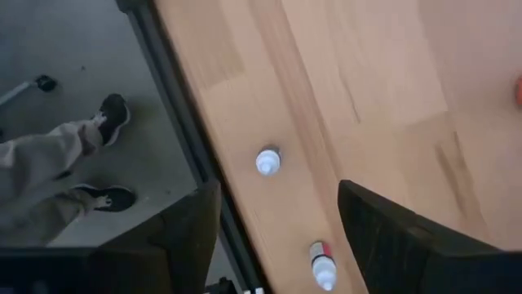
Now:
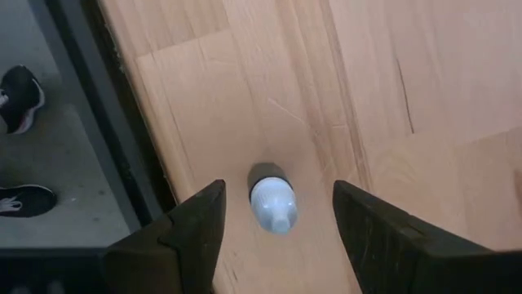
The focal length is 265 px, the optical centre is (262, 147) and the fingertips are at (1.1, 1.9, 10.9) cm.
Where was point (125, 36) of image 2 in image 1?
[191, 78]
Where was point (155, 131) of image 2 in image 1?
[210, 134]
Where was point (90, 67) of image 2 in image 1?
[175, 96]
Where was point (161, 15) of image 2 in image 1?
[210, 68]
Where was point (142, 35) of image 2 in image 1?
[200, 77]
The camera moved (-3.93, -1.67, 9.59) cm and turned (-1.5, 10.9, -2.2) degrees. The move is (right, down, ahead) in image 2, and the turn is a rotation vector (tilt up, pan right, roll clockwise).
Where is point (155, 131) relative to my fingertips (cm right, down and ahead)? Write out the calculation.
Same point in image 1: (210, 134)
Lens distortion: small
With the camera's turn undone = (210, 134) rotated by (1.5, -10.9, 2.2) degrees = (156, 123)
Parallax in y = 123 − 131 = -8 px, too small to triangulate
Depth by eye ≈ 13.1 cm
Right of the camera = (x − centre x) × depth / focal length = (155 − 262) × 13.1 / 265 = -5.3 cm
Down from the camera = (y − centre y) × depth / focal length = (131 − 147) × 13.1 / 265 = -0.8 cm
Offset = (right, down, depth) − fingertips = (-5.3, -0.8, 13.1) − (1.1, 1.9, 10.9) = (-6.4, -2.7, 2.2) cm
Is that point where the fingertips would close? no
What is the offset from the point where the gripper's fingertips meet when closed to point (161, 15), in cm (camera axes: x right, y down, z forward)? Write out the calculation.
Same point in image 1: (210, 68)
Lens distortion: small
With the camera's turn undone = (210, 68) rotated by (1.5, -10.9, 2.2) degrees = (158, 52)
Parallax in y = 52 − 15 = 37 px
Pixels from centre = 52 − 147 = -95 px
Depth = (focal length × move down − pixels from centre × move ahead) / parallax = (265 × (-1.67) − (-95) × 9.59) / 37 = (-442.55 − (-911.05)) / 37 = 468.5 / 37 = 12.7 cm
Right of the camera = (x − centre x) × depth / focal length = (161 − 262) × 12.7 / 265 = -4.8 cm
Down from the camera = (y − centre y) × depth / focal length = (15 − 147) × 12.7 / 265 = -6.3 cm
Offset = (right, down, depth) − fingertips = (-4.8, -6.3, 12.7) − (1.1, 1.9, 10.9) = (-5.9, -8.2, 1.8) cm
Is that point where the fingertips would close? no
